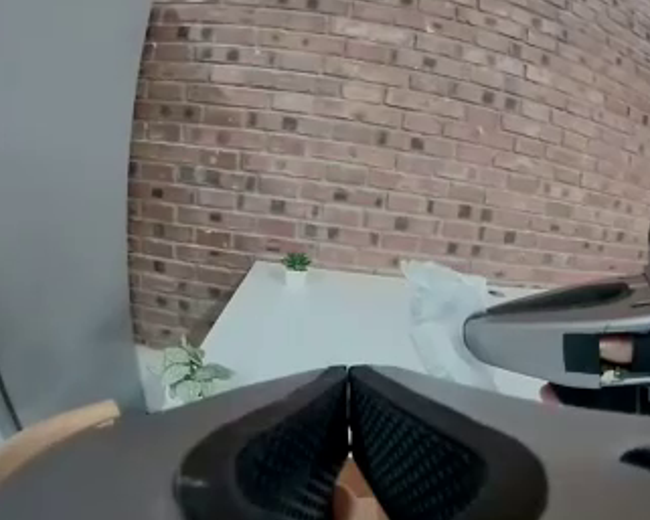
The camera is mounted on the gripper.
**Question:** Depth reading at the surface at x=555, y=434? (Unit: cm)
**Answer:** 5.6 cm

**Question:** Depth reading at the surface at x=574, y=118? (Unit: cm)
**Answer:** 78.3 cm

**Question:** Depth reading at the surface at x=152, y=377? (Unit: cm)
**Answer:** 104.2 cm

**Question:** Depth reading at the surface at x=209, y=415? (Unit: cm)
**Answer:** 7.5 cm

